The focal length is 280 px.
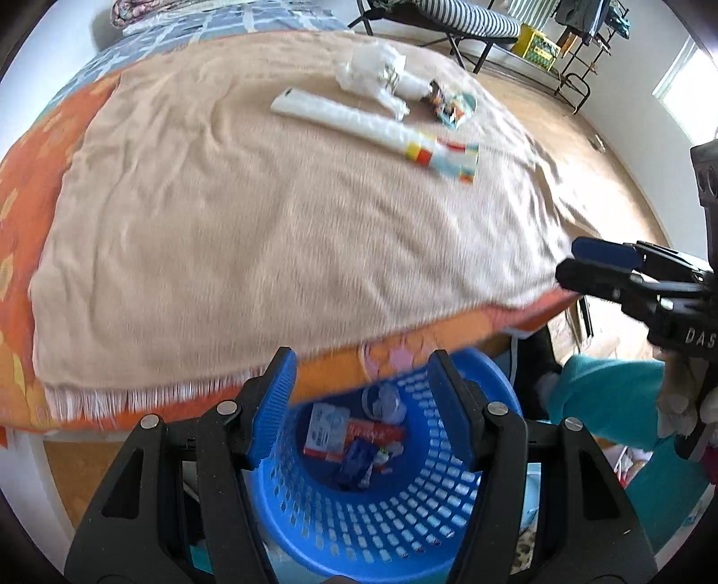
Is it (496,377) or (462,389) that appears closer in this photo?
(462,389)

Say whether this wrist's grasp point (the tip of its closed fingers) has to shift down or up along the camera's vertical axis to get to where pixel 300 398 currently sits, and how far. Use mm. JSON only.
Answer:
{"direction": "down", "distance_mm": 32}

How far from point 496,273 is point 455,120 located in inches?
7.95

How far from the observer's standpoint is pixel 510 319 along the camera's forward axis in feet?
0.665

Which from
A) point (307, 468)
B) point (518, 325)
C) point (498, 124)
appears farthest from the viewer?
point (307, 468)

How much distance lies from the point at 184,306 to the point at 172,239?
5.0cm

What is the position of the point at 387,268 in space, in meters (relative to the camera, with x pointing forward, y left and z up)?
(0.185, -0.018, 0.010)

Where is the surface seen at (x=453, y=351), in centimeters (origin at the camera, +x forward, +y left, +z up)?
(18.4, -6.6, -4.7)

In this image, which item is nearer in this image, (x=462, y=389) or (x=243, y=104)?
(x=462, y=389)

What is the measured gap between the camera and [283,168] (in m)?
0.194

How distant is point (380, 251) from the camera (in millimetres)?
188

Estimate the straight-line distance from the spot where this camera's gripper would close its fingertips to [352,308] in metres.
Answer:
0.045

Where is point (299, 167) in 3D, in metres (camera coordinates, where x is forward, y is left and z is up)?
(0.198, 0.047, 0.090)

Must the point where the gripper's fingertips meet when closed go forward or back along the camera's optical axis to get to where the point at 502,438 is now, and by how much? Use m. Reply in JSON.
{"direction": "back", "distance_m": 0.071}

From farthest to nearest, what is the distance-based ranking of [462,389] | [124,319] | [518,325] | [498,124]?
[498,124] > [518,325] > [124,319] > [462,389]

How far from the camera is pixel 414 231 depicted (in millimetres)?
199

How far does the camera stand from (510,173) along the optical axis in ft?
0.873

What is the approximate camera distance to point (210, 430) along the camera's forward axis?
62 mm

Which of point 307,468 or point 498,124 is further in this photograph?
point 307,468

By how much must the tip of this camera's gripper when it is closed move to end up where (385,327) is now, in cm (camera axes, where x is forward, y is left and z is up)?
(4.2, -1.6, 0.8)

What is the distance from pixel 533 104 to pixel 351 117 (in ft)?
6.275

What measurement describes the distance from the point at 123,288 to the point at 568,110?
118.00 inches

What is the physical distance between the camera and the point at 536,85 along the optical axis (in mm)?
1596

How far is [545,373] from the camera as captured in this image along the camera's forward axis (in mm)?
422

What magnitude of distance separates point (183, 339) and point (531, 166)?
0.405m

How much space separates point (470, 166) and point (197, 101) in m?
0.291

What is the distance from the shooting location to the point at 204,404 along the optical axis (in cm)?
13.2
